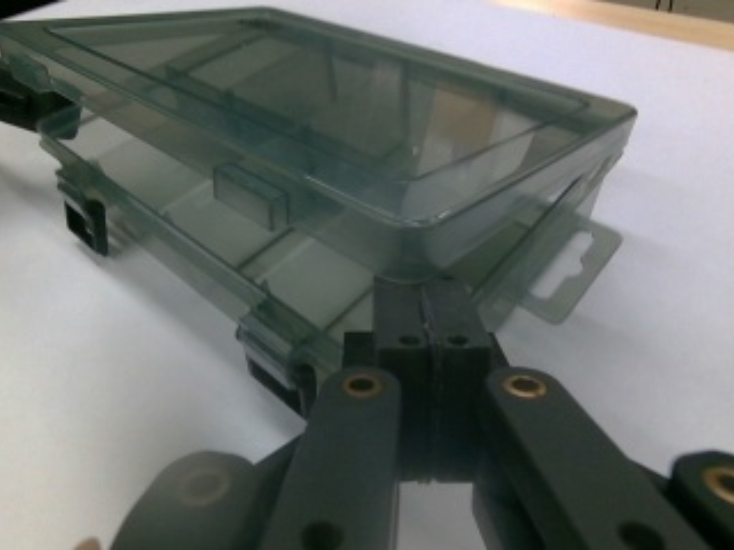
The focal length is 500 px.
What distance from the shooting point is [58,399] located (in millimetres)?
163

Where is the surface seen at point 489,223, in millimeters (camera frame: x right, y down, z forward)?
(27, -11, 109)

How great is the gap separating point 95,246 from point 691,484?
0.210 metres

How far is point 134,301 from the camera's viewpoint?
0.623 feet

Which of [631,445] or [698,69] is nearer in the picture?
[631,445]

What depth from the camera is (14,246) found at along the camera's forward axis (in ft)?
0.717

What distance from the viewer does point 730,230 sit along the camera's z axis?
191 mm

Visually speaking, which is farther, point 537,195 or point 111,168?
point 111,168

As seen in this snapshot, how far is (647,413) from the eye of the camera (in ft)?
0.473

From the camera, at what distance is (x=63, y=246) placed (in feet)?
0.708

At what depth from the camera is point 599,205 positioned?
0.207 m

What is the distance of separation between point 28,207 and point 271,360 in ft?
0.619

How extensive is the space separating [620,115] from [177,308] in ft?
0.566

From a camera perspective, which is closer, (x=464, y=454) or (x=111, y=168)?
(x=464, y=454)

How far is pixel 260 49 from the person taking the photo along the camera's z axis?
243mm

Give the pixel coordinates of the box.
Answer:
(322, 147)

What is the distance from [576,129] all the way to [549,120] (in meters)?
0.012

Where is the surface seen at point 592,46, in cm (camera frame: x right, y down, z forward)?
(14.0, -14.1, 30.5)
